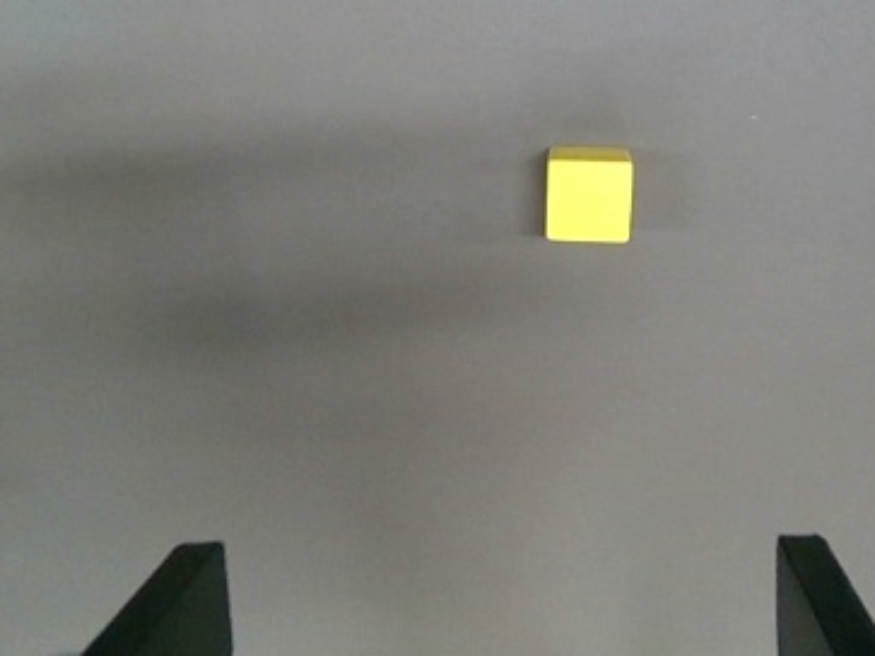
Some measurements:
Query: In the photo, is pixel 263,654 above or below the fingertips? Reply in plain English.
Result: Pixel 263,654 appears below the fingertips in the photo.
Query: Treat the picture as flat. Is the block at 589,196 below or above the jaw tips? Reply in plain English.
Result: In the picture, the block at 589,196 is above the jaw tips.
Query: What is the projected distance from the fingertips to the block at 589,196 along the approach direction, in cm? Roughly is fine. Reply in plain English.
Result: Along where the gripper points, the separation between its tips and the block at 589,196 is 39 cm.
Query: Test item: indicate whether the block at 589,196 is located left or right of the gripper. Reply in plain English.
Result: With respect to the fingers, the block at 589,196 is located on the right.
